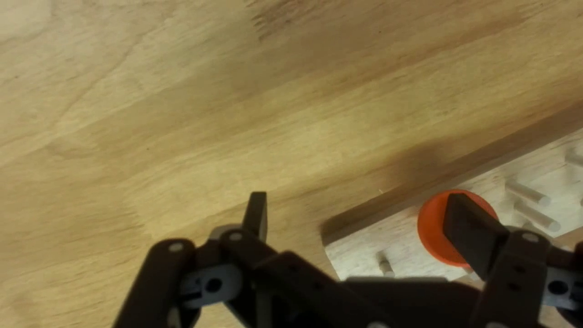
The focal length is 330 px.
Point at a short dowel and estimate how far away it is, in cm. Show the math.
Pixel: (519, 189)
Edges: (505, 184), (549, 204)
Span in pixels = sqrt((549 - 505)**2 + (204 - 184)**2) = 48 px
Actual span ~ 2.5 cm
Distance from the camera = focal length * actual span / span in pixels = 330 * 2.5 / 48 = 17.2 cm
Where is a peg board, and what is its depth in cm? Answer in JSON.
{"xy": [539, 170], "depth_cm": 18.1}
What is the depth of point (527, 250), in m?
0.108
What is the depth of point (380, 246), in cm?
19.3
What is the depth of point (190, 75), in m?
0.182
